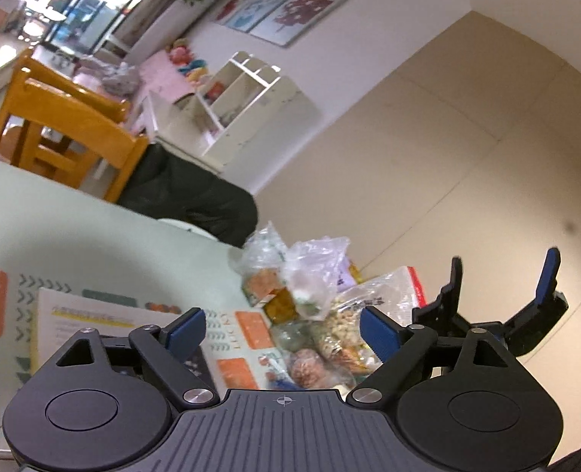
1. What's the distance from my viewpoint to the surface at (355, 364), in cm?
About 63.7 centimetres
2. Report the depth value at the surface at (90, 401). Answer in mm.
About 44 millimetres
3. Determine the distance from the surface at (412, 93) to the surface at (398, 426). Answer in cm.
About 115.4 centimetres
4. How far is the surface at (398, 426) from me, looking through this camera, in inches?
About 1.8 inches
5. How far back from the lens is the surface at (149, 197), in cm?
About 64.8 centimetres
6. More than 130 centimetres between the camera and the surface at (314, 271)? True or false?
False
